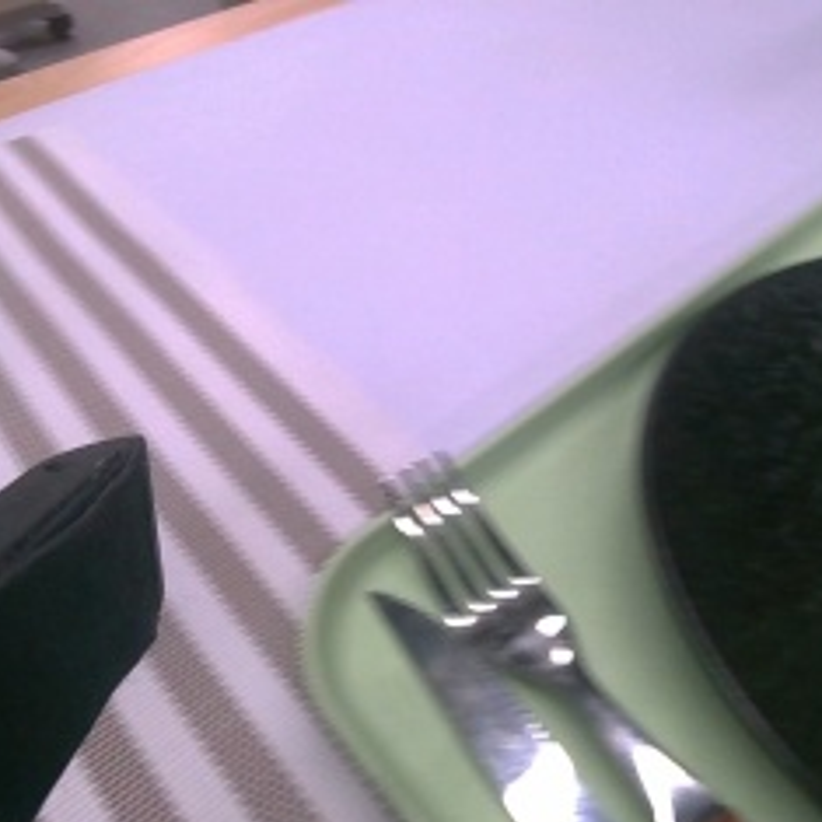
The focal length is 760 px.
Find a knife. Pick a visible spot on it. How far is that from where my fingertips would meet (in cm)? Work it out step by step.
Where the fingertips would meet: pixel (504, 463), depth ≈ 11.2 cm
Knife: pixel (522, 760), depth ≈ 16.4 cm
Forward = object depth - fingertip depth = 16.4 - 11.2 = 5.2 cm
Right of the fingertips ≈ 0.9 cm
Down from the fingertips ≈ 6.8 cm
Distance = sqrt(forward^2 + right^2 + down^2) = sqrt(5.2^2 + 0.9^2 + 6.8^2) = 8.6 cm
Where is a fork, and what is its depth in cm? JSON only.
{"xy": [501, 613], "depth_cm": 18.7}
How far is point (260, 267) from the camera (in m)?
0.290
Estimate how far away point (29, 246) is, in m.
0.300
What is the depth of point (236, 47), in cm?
43.1
